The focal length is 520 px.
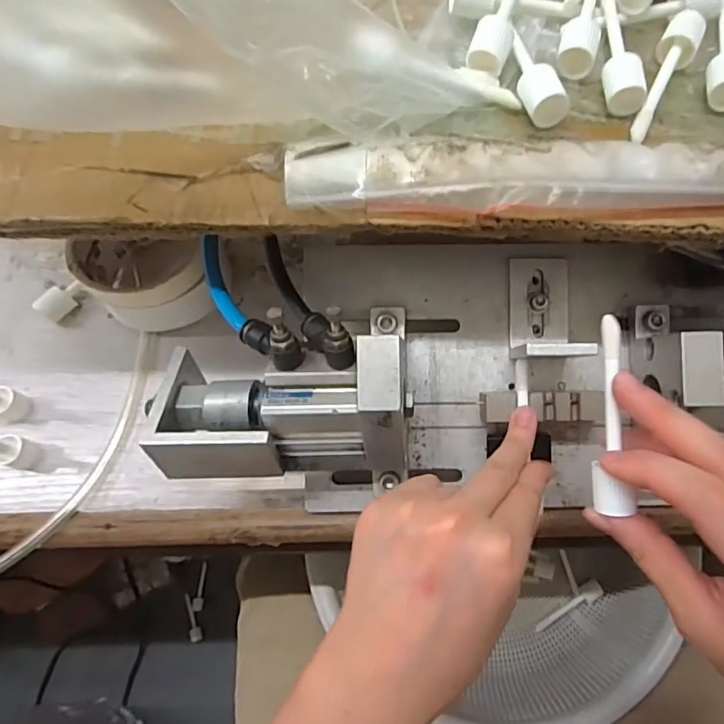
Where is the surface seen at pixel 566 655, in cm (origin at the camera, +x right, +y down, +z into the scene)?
(21.3, 30.2, 51.1)

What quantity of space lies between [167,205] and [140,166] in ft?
0.092

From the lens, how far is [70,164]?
0.872 feet

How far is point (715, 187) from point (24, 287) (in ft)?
1.485

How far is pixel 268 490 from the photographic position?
1.114ft

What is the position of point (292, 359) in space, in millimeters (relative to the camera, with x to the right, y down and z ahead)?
(-31, -1, 263)

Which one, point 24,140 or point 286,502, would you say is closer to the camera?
point 24,140

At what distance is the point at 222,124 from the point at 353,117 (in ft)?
0.274

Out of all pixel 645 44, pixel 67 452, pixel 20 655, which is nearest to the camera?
pixel 645 44

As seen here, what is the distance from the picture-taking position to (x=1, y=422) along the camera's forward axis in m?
0.386

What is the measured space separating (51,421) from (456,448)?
0.270m

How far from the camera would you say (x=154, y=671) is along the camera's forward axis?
99.2cm

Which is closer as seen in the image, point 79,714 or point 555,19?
point 555,19

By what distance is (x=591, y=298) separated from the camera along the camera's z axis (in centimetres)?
29.8

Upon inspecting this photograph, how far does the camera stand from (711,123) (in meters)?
0.224

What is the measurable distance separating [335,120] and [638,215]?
0.435ft

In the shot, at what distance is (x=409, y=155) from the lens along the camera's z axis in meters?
0.222

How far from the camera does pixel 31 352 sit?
405mm

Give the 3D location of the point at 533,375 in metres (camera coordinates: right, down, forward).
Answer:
(0.106, 0.008, 0.301)

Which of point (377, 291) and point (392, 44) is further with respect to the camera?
point (377, 291)

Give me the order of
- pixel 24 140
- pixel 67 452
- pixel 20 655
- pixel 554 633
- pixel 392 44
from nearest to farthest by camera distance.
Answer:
pixel 392 44 → pixel 24 140 → pixel 67 452 → pixel 554 633 → pixel 20 655

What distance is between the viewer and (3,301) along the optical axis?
0.421m

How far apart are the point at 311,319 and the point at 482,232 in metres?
0.096
